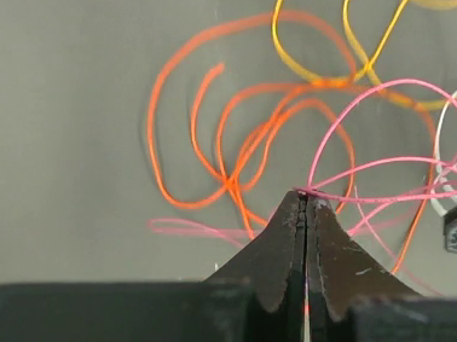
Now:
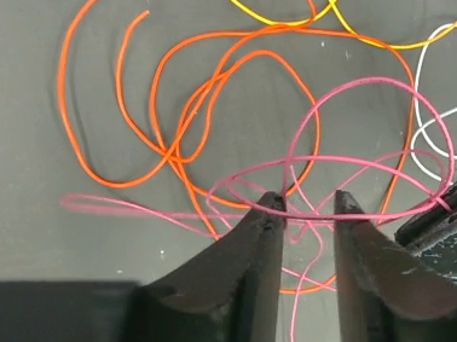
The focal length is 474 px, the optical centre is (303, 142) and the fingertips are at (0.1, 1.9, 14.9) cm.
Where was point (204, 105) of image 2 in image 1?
[262, 143]
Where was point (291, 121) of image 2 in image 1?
[332, 161]
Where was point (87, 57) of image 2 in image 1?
[170, 101]
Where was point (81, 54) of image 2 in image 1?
[165, 99]
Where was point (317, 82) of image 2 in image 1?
[354, 130]
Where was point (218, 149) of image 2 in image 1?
[270, 180]
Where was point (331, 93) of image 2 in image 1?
[366, 139]
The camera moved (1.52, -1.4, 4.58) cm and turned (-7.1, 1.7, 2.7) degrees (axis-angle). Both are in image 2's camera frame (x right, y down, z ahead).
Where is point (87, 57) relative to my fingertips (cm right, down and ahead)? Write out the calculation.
Same point in image 1: (170, 101)
Lens distortion: small
Without the rotation = (170, 101) rotated by (7.1, -1.7, -2.7) degrees = (149, 47)
Disparity in x = 149 - 87 = 62 px
Pixels from centre = 149 - 303 = -154 px
Depth = (focal length * move right - pixels from centre * move ahead) / disparity = (474 * 1.52 - (-154) * 4.58) / 62 = (720.48 - (-705.32)) / 62 = 1425.8 / 62 = 23.0 cm
Right of the camera = (x - centre x) * depth / focal length = (87 - 303) * 23.0 / 474 = -10.5 cm
Down from the camera = (y - centre y) * depth / focal length = (57 - 142) * 23.0 / 474 = -4.1 cm
From the fingertips = (right, down, depth) - fingertips = (-10.5, -4.1, 23.0) - (0.1, 1.9, 14.9) = (-10.6, -6.0, 8.1) cm
Between the fingers? no
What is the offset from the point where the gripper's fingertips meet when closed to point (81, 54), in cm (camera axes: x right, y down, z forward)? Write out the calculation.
Same point in image 1: (165, 99)
Lens distortion: small
Without the rotation = (165, 99) rotated by (7.1, -1.7, -2.7) degrees = (144, 45)
Disparity in x = 144 - 81 = 63 px
Pixels from centre = 144 - 303 = -159 px
Depth = (focal length * move right - pixels from centre * move ahead) / disparity = (474 * 1.52 - (-159) * 4.58) / 63 = (720.48 - (-728.22)) / 63 = 1448.7 / 63 = 23.0 cm
Right of the camera = (x - centre x) * depth / focal length = (81 - 303) * 23.0 / 474 = -10.8 cm
Down from the camera = (y - centre y) * depth / focal length = (54 - 142) * 23.0 / 474 = -4.3 cm
From the fingertips = (right, down, depth) - fingertips = (-10.8, -4.3, 23.0) - (0.1, 1.9, 14.9) = (-10.9, -6.2, 8.1) cm
Between the fingers? no
